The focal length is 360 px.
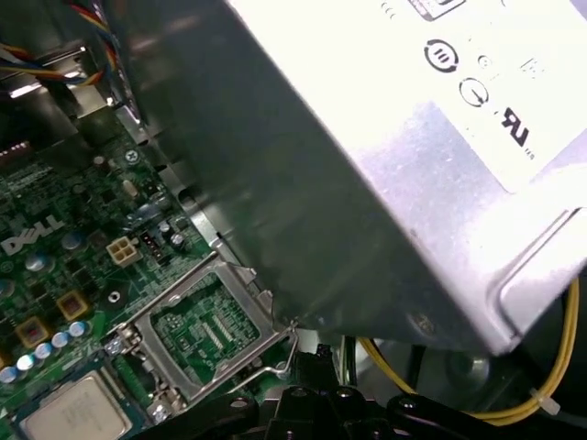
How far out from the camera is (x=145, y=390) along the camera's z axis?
0.16 metres

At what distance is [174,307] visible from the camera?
17.6 centimetres

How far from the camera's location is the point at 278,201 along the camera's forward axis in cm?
8.9

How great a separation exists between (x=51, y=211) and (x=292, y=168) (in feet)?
0.51

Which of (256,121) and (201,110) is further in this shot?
(201,110)

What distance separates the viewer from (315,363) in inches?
5.28

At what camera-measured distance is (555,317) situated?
17.2 cm

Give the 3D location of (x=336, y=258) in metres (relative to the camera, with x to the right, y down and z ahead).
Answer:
(0.009, 0.008, 0.080)

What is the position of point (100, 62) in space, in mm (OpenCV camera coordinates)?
(-84, -71, 156)

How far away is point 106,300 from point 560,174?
17.8 cm

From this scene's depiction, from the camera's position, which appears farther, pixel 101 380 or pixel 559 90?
pixel 101 380

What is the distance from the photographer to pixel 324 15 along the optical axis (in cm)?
5.8

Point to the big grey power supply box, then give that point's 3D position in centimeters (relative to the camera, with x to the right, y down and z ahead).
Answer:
[385,166], at (1.4, -0.9, 5.4)

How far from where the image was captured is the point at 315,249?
0.285 feet

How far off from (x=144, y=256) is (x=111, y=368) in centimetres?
5.3

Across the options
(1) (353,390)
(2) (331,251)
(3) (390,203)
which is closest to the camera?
(3) (390,203)

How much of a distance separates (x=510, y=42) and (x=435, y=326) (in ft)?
0.17

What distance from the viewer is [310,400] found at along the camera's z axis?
0.10 meters
